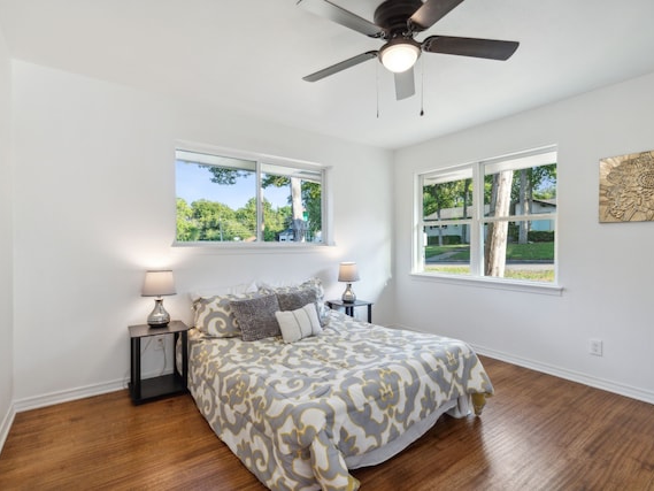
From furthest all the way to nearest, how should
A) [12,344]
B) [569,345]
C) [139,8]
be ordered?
[569,345]
[12,344]
[139,8]

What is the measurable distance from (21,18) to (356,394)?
9.68 ft

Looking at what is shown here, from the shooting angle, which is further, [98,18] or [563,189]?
[563,189]

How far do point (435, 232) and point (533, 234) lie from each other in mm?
1251

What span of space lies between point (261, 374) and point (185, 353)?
3.67 ft

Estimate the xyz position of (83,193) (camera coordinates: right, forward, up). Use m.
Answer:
(-1.97, 2.82, 0.42)

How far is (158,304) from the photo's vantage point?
2.98 metres

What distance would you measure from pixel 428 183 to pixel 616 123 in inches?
82.1

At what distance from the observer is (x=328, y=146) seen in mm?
4274

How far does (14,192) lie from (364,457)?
302cm

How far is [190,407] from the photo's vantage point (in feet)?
8.74

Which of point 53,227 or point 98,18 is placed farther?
point 53,227

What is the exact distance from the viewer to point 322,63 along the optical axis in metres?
2.57

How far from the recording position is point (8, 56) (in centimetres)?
244

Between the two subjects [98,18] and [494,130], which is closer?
[98,18]

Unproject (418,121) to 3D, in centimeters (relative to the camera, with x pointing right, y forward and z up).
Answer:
(99, 375, 134)

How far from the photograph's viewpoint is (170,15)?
80.5 inches

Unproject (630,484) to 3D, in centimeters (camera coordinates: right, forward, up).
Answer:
(159, 181, -125)

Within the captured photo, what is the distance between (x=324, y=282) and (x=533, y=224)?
235cm

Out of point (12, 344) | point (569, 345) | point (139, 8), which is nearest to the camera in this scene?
point (139, 8)

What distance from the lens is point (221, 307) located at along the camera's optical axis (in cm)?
298

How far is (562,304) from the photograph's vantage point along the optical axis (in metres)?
3.27

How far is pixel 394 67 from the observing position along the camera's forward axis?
189 cm
